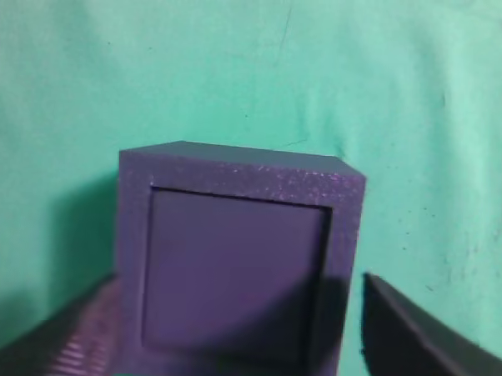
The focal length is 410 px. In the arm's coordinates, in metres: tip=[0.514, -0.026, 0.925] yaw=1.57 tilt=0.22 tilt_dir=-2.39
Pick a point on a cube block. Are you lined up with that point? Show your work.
Cube block: pixel (232, 270)
Spot straight below the gripper: (245, 241)
Error right in the image ≈ -0.005 m
Error up in the image ≈ -0.011 m
Image right, in the arm's axes = (cos(yaw), sin(yaw)) = (cos(1.57), sin(1.57)) = (0.001, 1.000)
Image up, in the arm's axes = (-sin(yaw), cos(yaw)) = (-1.000, 0.001)
Move = error right × image right + error up × image up = -0.005 × (0.001, 1.000) + (-0.011) × (-1.000, 0.001) = (0.011, -0.005) m
Target = tip + move = (0.514, -0.026) + (0.011, -0.005) = (0.525, -0.031) m
Length of the move = √(0.011² + (-0.005)²) = 0.012 m
Lined up (within 0.02 m)? 0.012 < 0.02, so yes
